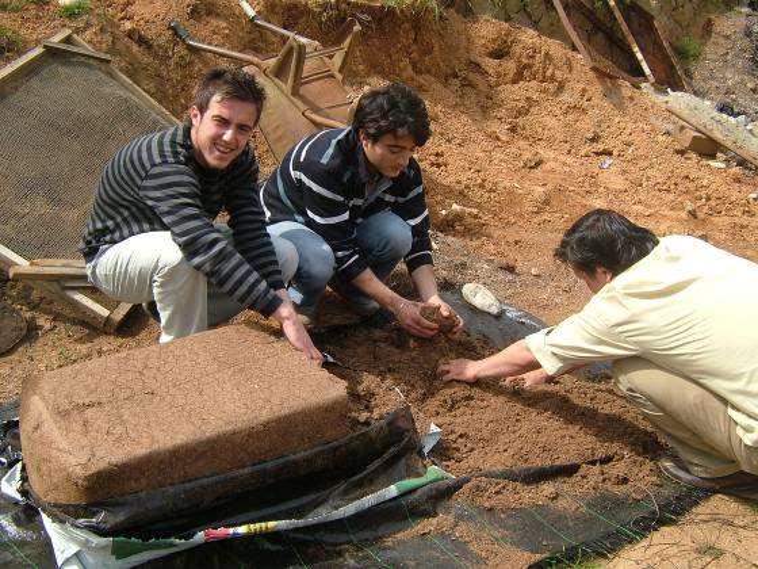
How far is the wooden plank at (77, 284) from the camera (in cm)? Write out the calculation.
Endpoints: (60, 284), (90, 283)
Real size ~ 13.5 cm
Size in pixels = sqrt((90 - 60)**2 + (284 - 283)**2) = 30 px
Focal length ~ 800 px
Depth = focal length * real size / size in pixels = 800 * 13.5 / 30 = 360.0 cm
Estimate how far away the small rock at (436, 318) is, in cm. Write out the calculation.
Endpoints: (420, 308), (456, 327)
Real size ~ 17.1 cm
Size in pixels = sqrt((456 - 420)**2 + (327 - 308)**2) = 41 px
Depth = focal length * real size / size in pixels = 800 * 17.1 / 41 = 333.7 cm
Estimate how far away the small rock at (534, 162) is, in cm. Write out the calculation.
Endpoints: (521, 165), (543, 159)
Real size ~ 20.3 cm
Size in pixels = sqrt((543 - 521)**2 + (165 - 159)**2) = 23 px
Depth = focal length * real size / size in pixels = 800 * 20.3 / 23 = 706.1 cm
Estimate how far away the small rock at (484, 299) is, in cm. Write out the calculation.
Endpoints: (462, 286), (502, 311)
Real size ~ 24.2 cm
Size in pixels = sqrt((502 - 462)**2 + (311 - 286)**2) = 47 px
Depth = focal length * real size / size in pixels = 800 * 24.2 / 47 = 411.9 cm
